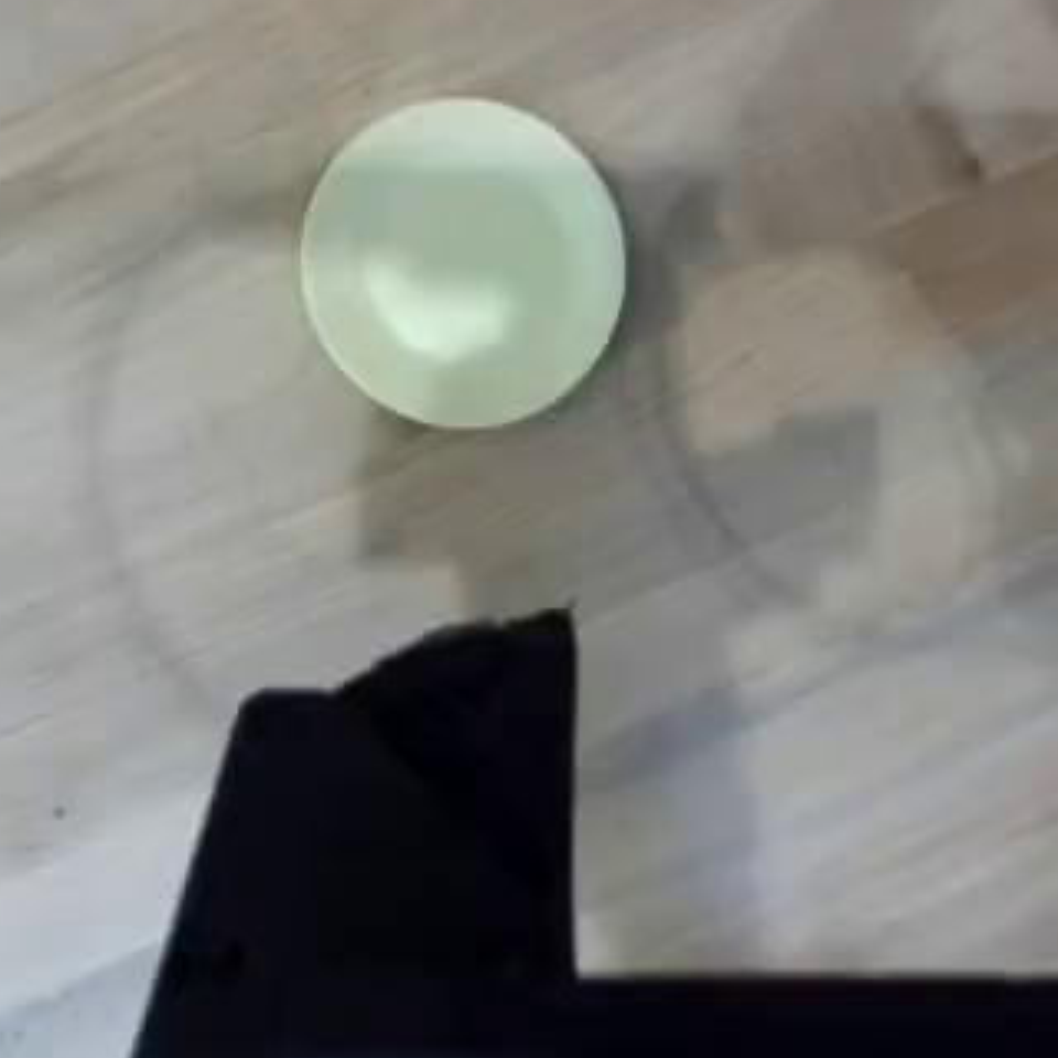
<question>Looking at the picture, what's the actual width of the pale yellow plate @ column 461, row 226?
(A) 7.6in
(B) 4.5in</question>
<answer>(B) 4.5in</answer>
<question>Depth to the pale yellow plate @ column 461, row 226, please.
(A) 17.0in
(B) 11.3in</question>
<answer>(A) 17.0in</answer>
